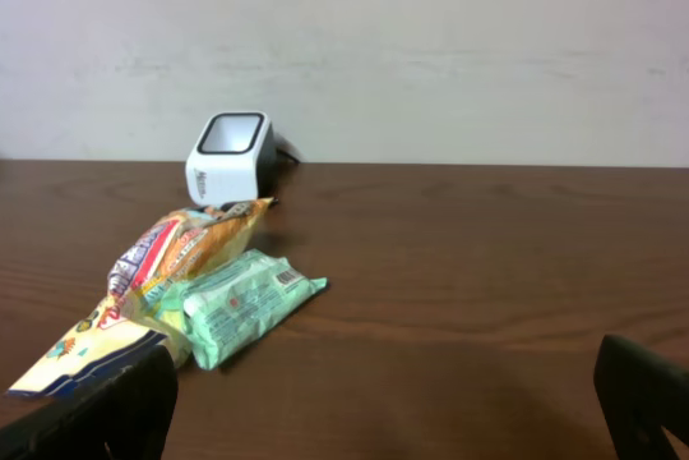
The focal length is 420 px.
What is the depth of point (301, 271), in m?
0.40
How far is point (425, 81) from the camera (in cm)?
55.0
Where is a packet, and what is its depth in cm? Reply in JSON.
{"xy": [236, 300], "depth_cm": 31.2}
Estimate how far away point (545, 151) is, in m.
0.58
